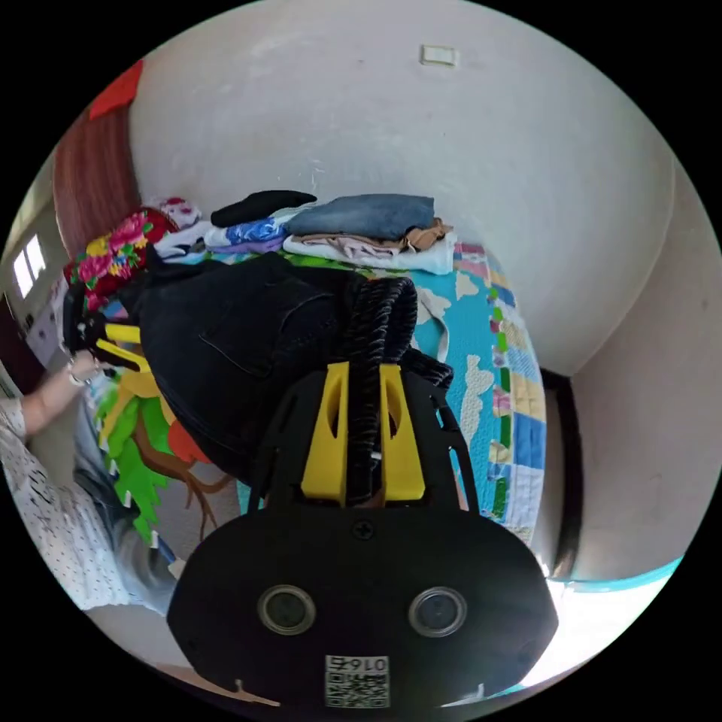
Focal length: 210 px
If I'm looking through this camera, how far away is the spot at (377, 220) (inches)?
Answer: 21 inches
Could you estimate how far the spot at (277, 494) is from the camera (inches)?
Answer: 2 inches
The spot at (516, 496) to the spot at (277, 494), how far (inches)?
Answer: 14 inches
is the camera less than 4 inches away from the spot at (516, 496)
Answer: no
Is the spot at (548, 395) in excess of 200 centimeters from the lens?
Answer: no
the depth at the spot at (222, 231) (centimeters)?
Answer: 68 centimeters
